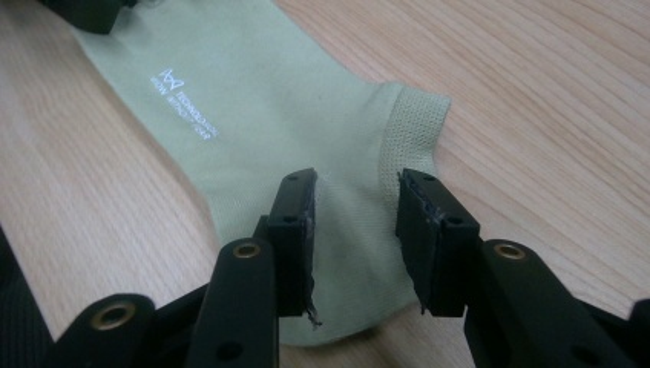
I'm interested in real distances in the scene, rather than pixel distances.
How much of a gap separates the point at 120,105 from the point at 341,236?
4.18 inches

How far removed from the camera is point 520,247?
69 mm

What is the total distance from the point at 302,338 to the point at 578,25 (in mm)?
184

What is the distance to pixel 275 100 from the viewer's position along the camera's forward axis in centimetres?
13.2

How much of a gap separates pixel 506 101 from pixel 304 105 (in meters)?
0.08

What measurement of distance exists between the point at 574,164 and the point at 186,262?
14.3 centimetres

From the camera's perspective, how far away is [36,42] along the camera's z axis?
147 mm

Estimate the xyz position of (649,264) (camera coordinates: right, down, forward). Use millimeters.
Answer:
(106, 26, 108)

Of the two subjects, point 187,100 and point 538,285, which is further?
point 187,100

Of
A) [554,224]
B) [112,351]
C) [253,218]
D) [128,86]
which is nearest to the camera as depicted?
[112,351]

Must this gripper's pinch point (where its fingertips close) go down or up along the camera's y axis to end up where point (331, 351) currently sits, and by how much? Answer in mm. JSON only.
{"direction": "down", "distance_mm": 36}

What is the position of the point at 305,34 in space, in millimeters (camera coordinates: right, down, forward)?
(-8, -66, 146)

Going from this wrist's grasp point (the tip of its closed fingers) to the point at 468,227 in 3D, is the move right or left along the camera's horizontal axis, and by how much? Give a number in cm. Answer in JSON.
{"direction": "right", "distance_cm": 2.1}

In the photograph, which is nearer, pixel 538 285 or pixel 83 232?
pixel 538 285

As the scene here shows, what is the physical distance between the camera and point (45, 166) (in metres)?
0.12

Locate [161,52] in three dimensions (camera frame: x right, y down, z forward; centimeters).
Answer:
(-6.9, -5.6, 14.2)

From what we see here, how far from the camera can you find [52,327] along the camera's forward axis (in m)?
0.10

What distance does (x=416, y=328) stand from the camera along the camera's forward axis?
3.89 inches

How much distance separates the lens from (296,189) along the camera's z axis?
87mm

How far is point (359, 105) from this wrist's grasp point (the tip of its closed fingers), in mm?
39

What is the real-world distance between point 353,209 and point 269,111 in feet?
0.19

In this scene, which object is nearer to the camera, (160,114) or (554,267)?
(554,267)

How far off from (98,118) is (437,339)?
145 millimetres

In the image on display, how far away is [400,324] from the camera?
0.10 m

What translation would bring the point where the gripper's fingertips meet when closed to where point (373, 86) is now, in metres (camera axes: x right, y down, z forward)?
(0.011, -0.045, 0.021)

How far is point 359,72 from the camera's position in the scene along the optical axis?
0.14 metres

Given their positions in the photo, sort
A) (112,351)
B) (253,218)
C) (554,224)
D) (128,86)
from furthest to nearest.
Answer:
(128,86), (554,224), (253,218), (112,351)
